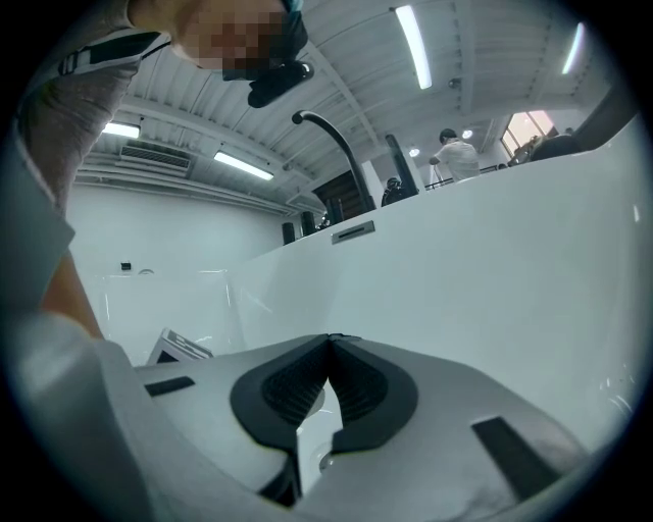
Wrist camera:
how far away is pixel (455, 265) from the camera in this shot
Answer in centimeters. ~22.4 centimetres
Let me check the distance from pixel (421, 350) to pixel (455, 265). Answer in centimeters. ~16.8 centimetres
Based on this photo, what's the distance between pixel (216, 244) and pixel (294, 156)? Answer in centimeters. ~238.4 centimetres
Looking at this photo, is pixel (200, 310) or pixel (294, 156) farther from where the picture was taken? pixel (294, 156)
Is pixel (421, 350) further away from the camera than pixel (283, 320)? no
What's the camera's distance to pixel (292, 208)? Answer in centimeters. ~433.9 centimetres
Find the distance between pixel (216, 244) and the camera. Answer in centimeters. ~288.3 centimetres
